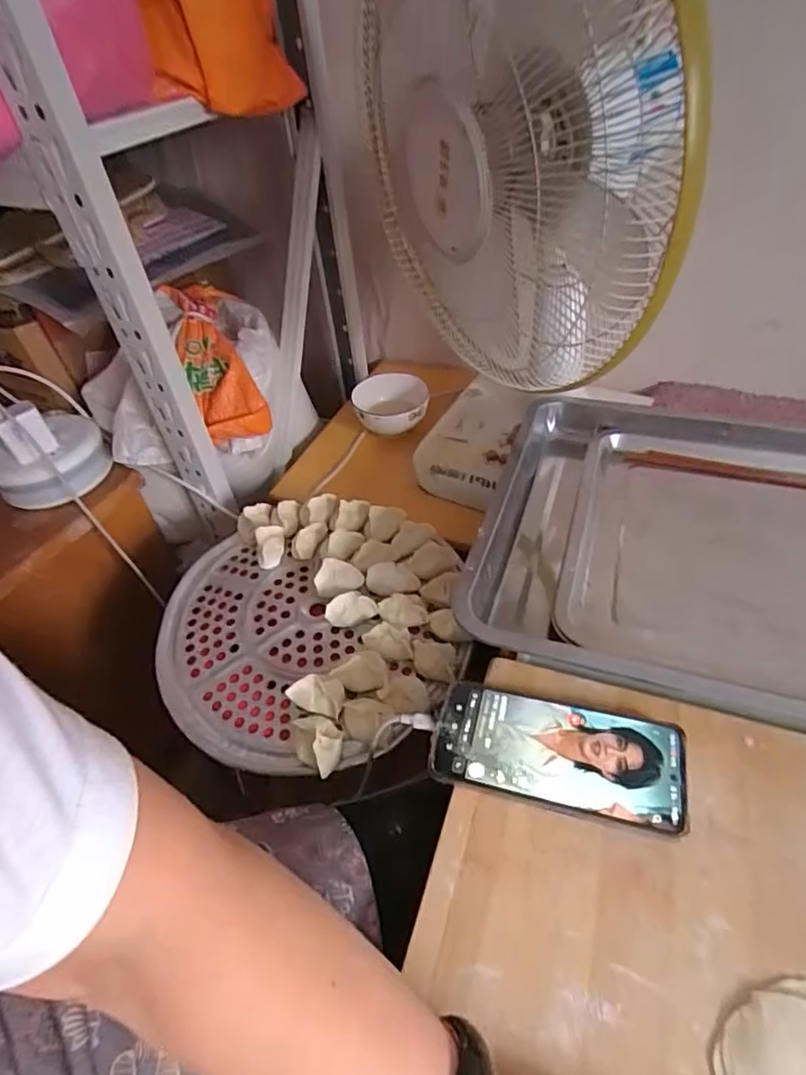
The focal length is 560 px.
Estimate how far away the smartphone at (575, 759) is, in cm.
38.8
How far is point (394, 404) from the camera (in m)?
0.81
